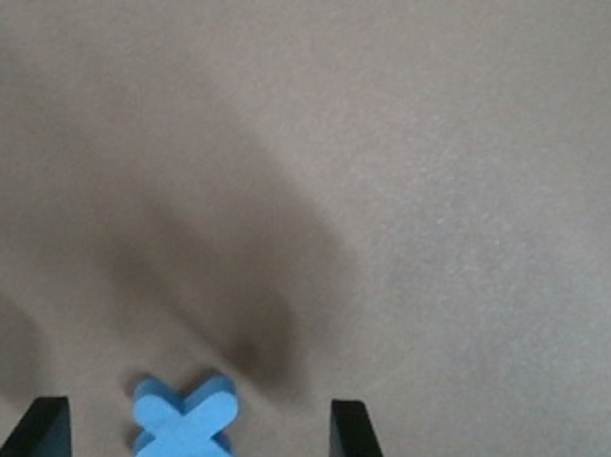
Operator: distance camera the spot at (535, 375)
Robot: Approx. 18.5 centimetres
Operator: Please determine how far apart the spot at (516, 260) and the spot at (490, 221) are.
Robot: Approx. 1.2 centimetres
Operator: What's the range from the camera to the spot at (516, 260)?
Robot: Approx. 17.5 centimetres
